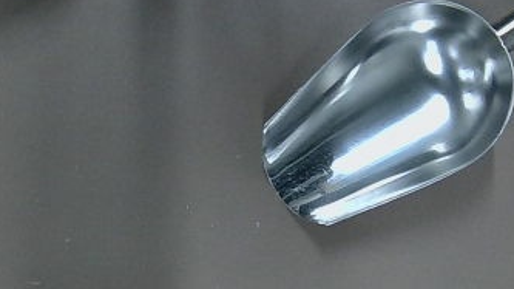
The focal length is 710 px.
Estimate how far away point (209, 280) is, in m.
0.430
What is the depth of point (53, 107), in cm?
43.7
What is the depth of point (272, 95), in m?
0.435
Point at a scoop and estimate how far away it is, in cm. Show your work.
Position in the image: (406, 107)
Opposite edges: (411, 2), (506, 117)
Size in pixels = √((506 − 411)² + (117 − 2)²) = 149 px
Real size ≈ 8.6 cm
Distance from the camera = focal length × real size / size in pixels = 710 × 8.6 / 149 = 41.0 cm
